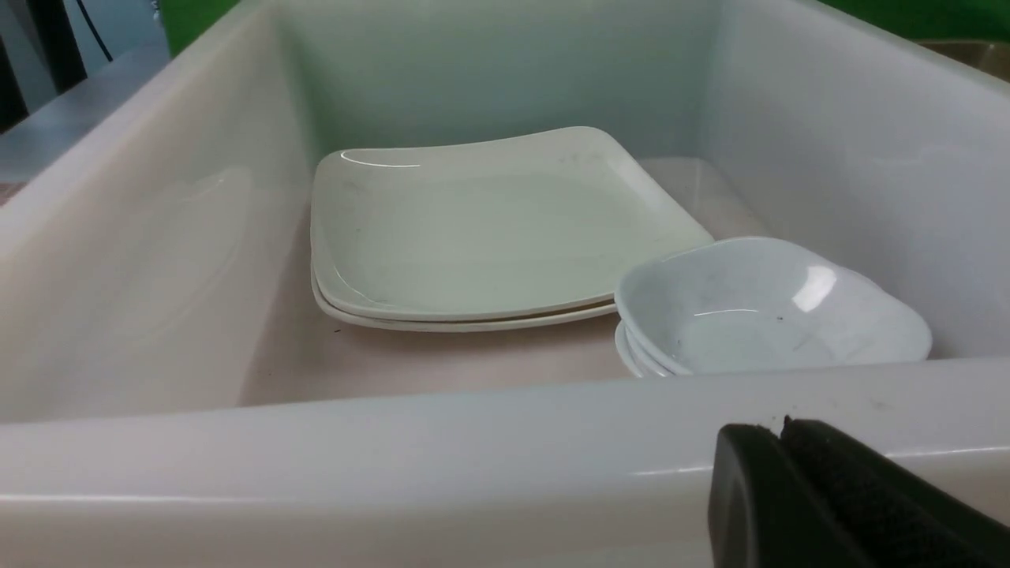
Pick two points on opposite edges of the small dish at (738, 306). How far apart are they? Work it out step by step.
Physical size: about 12.2 cm
Edges: (619, 312), (889, 295)
Size in pixels = sqrt((889 - 619)^2 + (312 - 295)^2) = 271 px
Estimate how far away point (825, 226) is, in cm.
41.7
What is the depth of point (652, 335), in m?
0.33
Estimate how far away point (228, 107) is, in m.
0.38
